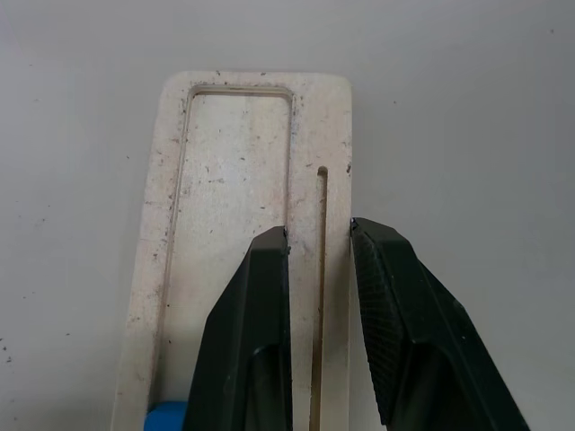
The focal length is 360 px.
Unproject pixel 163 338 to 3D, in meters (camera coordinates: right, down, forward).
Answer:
(-0.034, 0.033, 0.096)

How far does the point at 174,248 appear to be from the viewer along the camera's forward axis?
0.334ft

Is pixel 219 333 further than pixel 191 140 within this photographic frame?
No

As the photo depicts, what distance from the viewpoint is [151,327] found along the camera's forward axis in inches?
3.68

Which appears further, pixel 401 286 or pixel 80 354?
pixel 80 354

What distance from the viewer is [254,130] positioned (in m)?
0.110

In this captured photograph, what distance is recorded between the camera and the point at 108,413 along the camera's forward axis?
3.57 inches

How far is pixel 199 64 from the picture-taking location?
116mm

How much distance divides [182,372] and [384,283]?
0.194ft

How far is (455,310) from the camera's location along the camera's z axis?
64mm

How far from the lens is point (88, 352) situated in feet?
0.312

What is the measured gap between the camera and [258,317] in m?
0.064

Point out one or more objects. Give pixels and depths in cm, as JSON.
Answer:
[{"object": "blue letter block", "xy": [168, 418], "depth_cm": 8.5}]

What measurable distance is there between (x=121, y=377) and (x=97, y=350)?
12mm

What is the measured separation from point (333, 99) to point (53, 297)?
101 mm

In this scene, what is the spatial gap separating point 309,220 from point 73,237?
0.227 ft

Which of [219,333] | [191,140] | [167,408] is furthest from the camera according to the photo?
[191,140]

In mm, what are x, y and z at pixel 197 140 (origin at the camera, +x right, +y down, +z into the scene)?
(-28, -24, 109)
